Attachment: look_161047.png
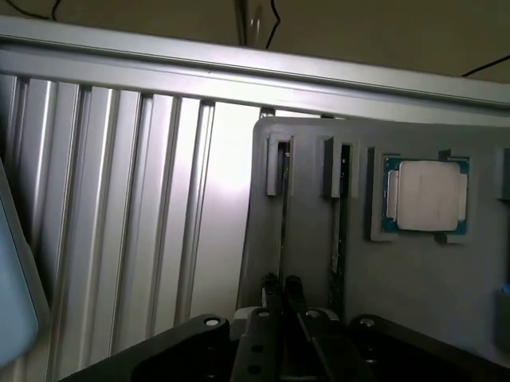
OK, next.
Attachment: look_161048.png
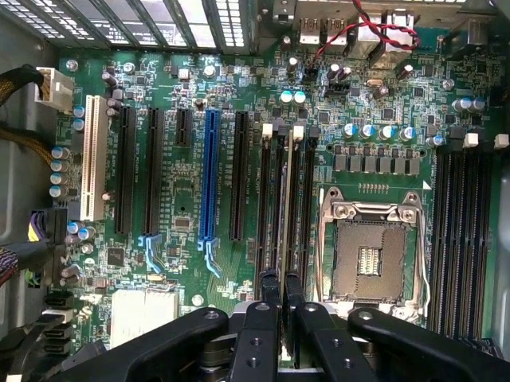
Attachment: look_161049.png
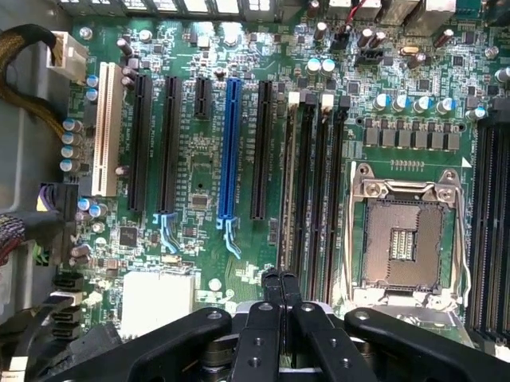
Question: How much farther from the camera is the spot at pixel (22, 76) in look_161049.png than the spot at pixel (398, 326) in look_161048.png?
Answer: 8.6 centimetres.

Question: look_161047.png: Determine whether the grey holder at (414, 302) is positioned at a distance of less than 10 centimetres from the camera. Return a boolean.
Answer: False

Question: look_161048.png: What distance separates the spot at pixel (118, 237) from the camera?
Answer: 22.6 centimetres.

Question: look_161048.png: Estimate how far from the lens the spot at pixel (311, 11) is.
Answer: 19.7 centimetres.

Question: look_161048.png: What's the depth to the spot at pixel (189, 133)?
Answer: 21.6 centimetres.

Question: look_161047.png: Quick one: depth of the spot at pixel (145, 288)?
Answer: 20.3 centimetres.

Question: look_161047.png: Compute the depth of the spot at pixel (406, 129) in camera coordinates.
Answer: 20.0 centimetres.

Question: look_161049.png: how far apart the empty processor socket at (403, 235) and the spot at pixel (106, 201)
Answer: 19.9 centimetres.

